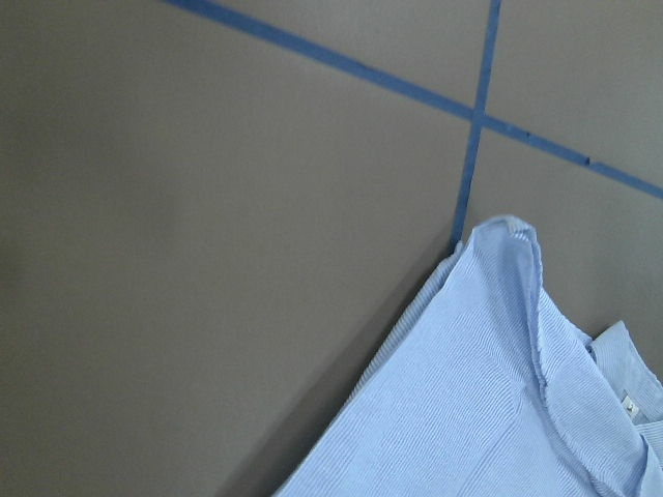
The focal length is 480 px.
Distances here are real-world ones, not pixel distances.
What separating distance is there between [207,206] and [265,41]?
9.6 centimetres

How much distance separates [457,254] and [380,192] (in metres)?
0.069

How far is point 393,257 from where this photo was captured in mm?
310

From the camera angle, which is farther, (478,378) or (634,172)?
(634,172)

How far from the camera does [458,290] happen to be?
0.322 m

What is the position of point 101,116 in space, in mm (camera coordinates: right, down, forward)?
(-110, -64, 229)

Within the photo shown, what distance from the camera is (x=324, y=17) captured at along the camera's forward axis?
0.278m

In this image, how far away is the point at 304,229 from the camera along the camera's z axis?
0.921 ft

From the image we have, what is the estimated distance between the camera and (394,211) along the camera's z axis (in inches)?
12.16

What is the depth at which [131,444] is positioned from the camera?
24.5 cm

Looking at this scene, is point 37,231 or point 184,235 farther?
point 184,235

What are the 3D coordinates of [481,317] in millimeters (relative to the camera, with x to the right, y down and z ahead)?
(103, 46, 333)

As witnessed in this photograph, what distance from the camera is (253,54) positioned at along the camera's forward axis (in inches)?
10.27

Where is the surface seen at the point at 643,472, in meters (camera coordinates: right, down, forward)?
(0.266, 0.189, 0.408)

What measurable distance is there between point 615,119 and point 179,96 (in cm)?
35.8

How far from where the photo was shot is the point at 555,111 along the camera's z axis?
1.219 feet

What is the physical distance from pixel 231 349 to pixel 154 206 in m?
0.087

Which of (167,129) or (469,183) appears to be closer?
(167,129)

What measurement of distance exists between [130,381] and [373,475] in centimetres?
15.5

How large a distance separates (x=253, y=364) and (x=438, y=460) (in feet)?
0.481

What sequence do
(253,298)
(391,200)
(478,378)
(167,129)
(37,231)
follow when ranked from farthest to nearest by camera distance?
(478,378) > (391,200) > (253,298) > (167,129) > (37,231)

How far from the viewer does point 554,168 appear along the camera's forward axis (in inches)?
14.75

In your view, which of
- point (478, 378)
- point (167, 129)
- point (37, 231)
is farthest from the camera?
point (478, 378)
